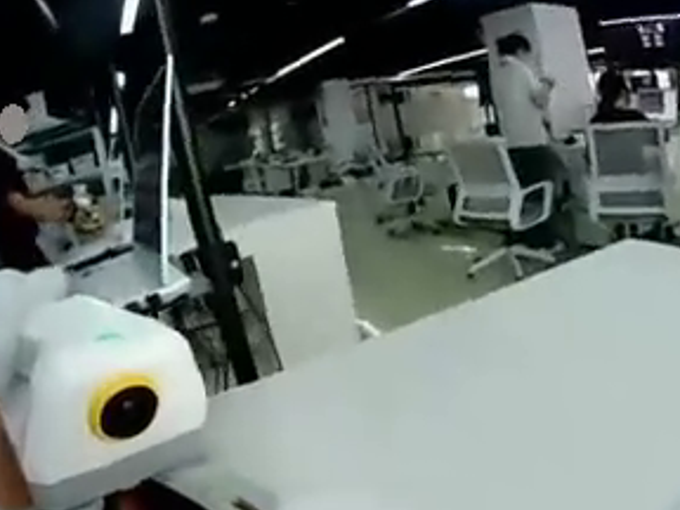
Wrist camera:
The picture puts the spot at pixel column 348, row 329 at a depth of 7.1 feet.
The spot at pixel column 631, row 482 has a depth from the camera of 1.0 feet.
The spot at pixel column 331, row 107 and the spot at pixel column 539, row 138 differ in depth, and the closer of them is the spot at pixel column 539, row 138.
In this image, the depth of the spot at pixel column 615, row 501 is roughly 0.9 feet.
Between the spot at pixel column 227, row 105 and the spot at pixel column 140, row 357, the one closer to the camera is the spot at pixel column 140, row 357.
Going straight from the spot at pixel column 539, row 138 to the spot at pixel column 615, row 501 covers 10.7 feet.
